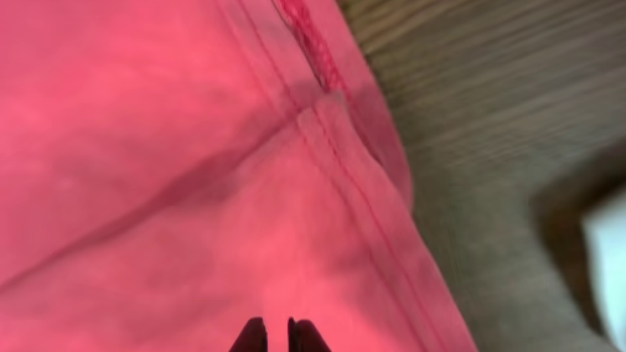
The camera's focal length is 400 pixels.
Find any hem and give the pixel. (376, 203)
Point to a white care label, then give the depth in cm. Not in view.
